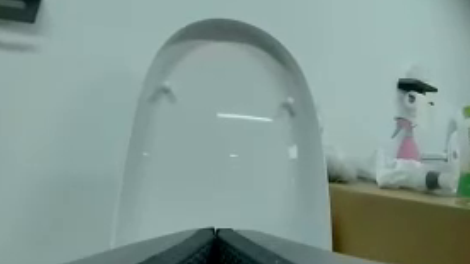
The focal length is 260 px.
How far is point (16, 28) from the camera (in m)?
0.650
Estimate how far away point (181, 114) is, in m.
0.491
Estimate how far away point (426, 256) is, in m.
0.276
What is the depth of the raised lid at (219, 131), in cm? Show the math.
Physical size: about 37.6 cm
Opposite edges: (131, 131), (320, 133)
Size in the image = sqrt((320 - 131)^2 + (133 - 131)^2) = 189 px
Distance from the camera = focal length * physical size / size in the image = 260 * 37.6 / 189 = 51.7 cm
